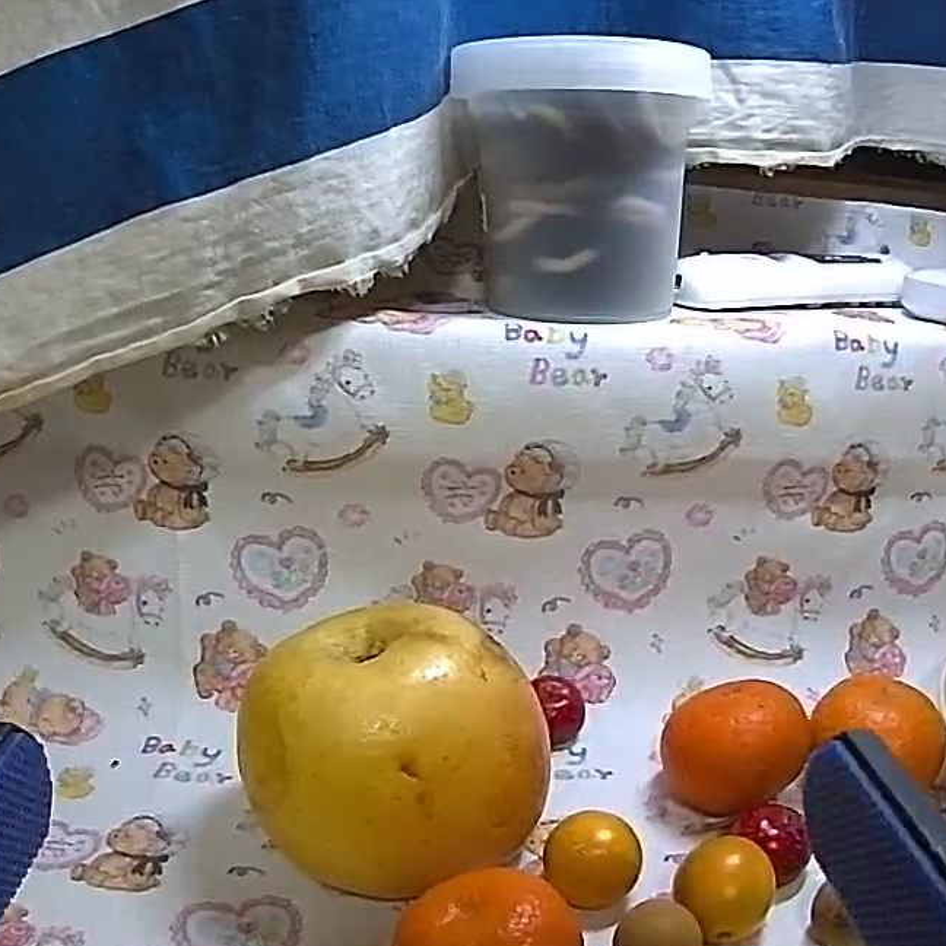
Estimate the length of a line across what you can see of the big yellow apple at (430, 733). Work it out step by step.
Real span ≈ 8.1 cm
Endpoints: (251, 803), (533, 693)
Apparent span = √((533 − 251)² + (803 − 693)²) = 303 px
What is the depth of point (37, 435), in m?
0.32
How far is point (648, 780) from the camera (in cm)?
29.1
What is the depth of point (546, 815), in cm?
27.6
